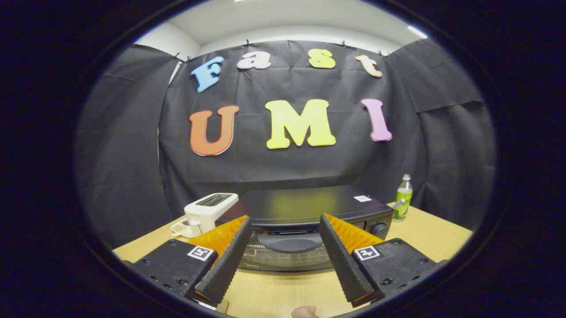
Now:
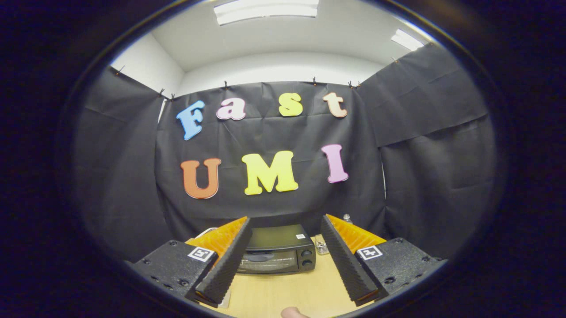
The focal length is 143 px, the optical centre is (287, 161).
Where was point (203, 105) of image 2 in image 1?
[222, 59]
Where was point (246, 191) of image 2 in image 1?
[269, 144]
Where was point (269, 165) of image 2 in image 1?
[299, 113]
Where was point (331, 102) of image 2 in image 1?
[365, 62]
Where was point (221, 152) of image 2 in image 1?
[240, 99]
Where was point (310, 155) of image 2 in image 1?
[347, 107]
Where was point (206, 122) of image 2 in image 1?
[224, 73]
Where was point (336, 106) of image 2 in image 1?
[370, 66]
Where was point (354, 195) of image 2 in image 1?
[396, 162]
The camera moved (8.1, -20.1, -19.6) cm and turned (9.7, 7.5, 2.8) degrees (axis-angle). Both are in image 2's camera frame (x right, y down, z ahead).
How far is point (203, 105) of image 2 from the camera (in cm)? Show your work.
Same point in image 1: (222, 59)
Lens distortion: too large to triangulate
Estimated depth: about 102.8 cm
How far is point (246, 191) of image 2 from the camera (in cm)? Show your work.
Same point in image 1: (269, 144)
Lens distortion: too large to triangulate
Estimated depth: about 89.1 cm
